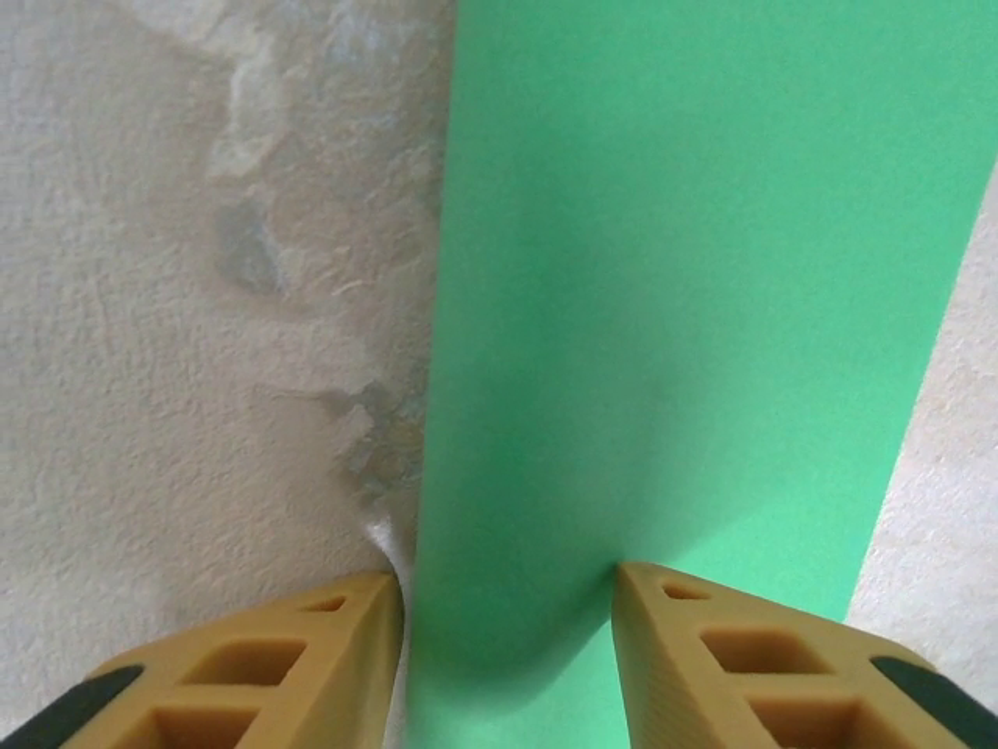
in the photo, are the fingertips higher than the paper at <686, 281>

no

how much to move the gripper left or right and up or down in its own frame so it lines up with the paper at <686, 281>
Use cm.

2.6 right, then 4.6 up

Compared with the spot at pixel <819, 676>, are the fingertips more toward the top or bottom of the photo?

top

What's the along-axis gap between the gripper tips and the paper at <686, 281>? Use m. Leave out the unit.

0.012

